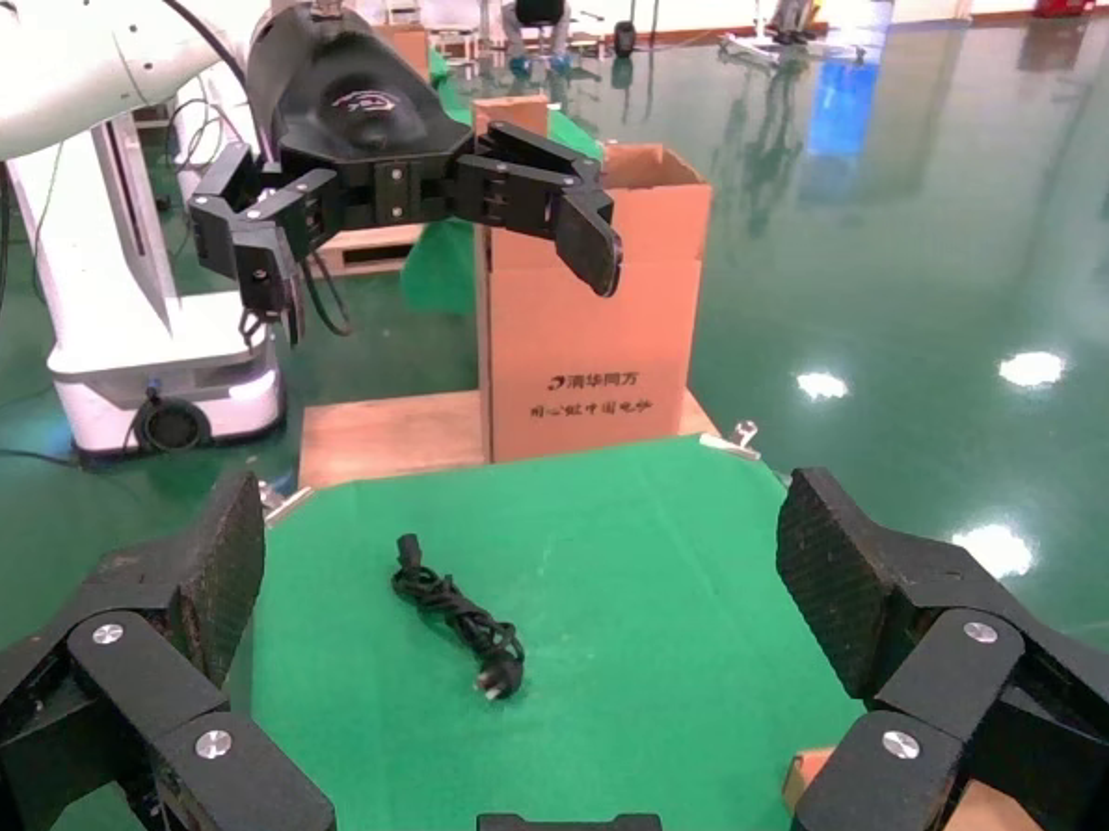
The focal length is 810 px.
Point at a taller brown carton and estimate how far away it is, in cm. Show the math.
Location: (587, 354)
Opposite edges: (480, 305), (697, 298)
Size in pixels = √((697 − 480)² + (305 − 298)²) = 217 px
True size ≈ 40.7 cm
Distance = focal length × true size / size in pixels = 810 × 40.7 / 217 = 151.9 cm
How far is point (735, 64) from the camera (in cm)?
600.4
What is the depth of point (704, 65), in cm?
606.3
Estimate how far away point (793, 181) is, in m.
3.95
